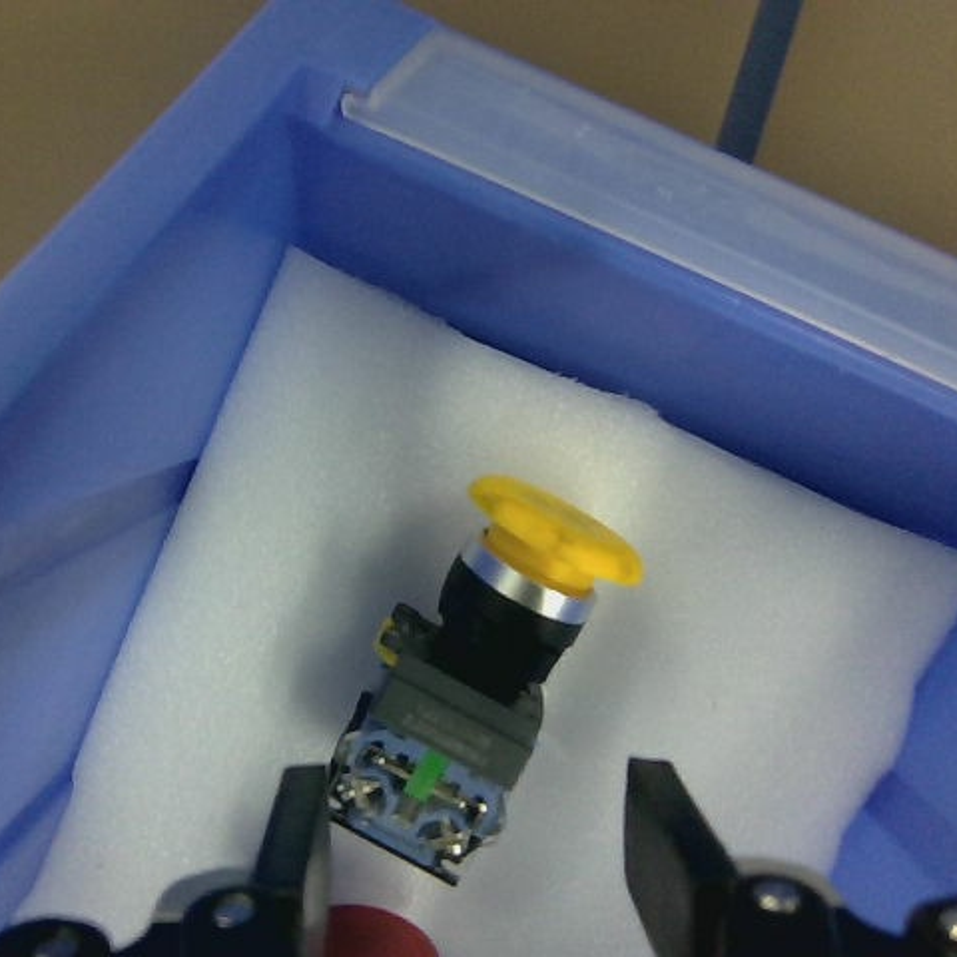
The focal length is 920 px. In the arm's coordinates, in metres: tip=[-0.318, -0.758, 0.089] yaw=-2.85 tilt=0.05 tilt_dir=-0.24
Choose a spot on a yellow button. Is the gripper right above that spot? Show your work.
Yellow button: at (493, 686)
Going straight down, the gripper lands at: (473, 754)
Gap right in the picture ≈ 0.004 m
Gap up in the picture ≈ 0.013 m
Picture right, in the arm's axes = (cos(yaw), sin(yaw)) = (cos(-2.85), sin(-2.85)) = (-0.958, -0.287)
Picture up, in the arm's axes = (-sin(yaw), cos(yaw)) = (0.287, -0.958)
Move = gap right * picture right + gap up * picture up = 0.004 * (-0.958, -0.287) + 0.013 * (0.287, -0.958) = (0.000, -0.014) m
Target = tip + move = (-0.318, -0.758) + (0.000, -0.014) = (-0.318, -0.772) m
Distance to move = sqrt(0.000^2 + (-0.014)^2) = 0.014 m
Lined up (within 0.02 m)? 0.014 < 0.02, so yes
